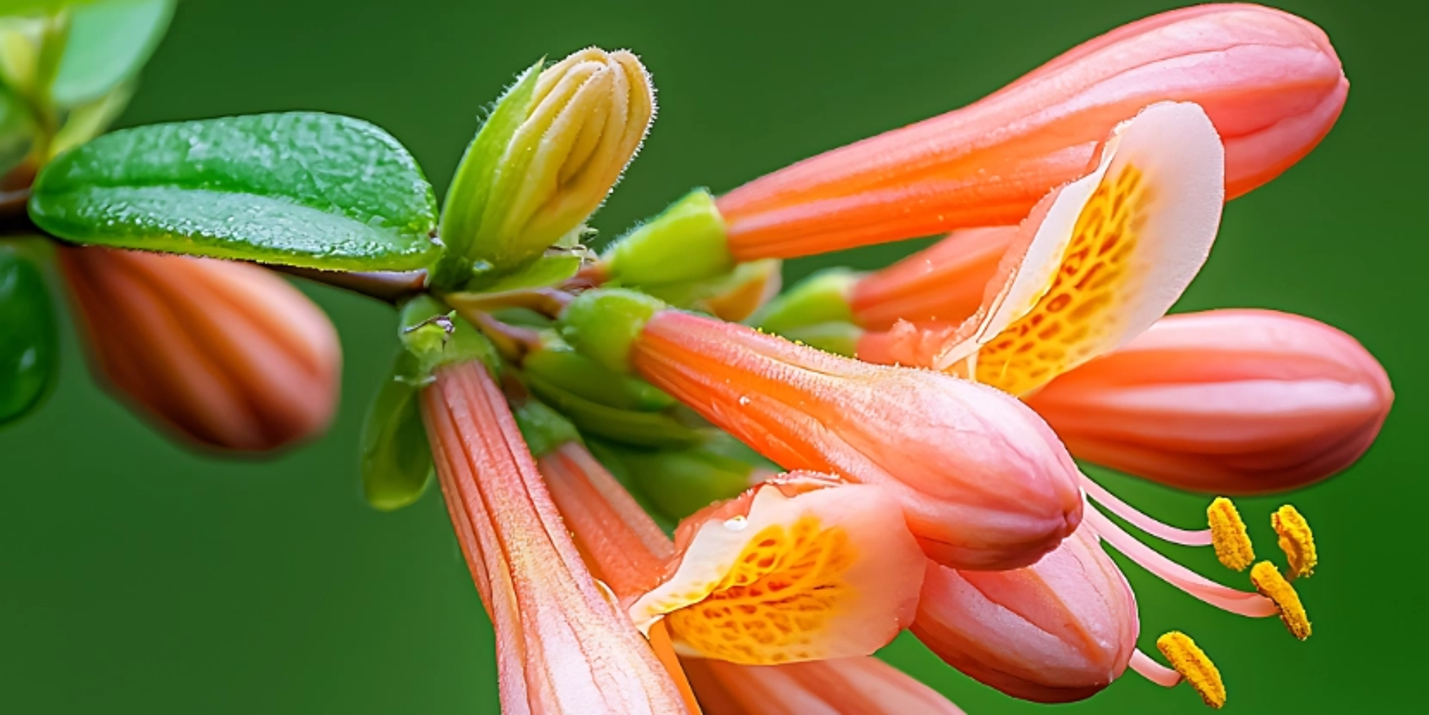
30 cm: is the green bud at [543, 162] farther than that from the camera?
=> No.
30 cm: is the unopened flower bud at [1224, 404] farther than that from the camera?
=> No.
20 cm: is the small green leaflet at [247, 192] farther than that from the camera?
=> No.
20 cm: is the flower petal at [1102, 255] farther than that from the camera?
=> No.
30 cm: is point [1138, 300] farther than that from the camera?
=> No.
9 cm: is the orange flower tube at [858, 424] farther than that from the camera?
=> Yes.
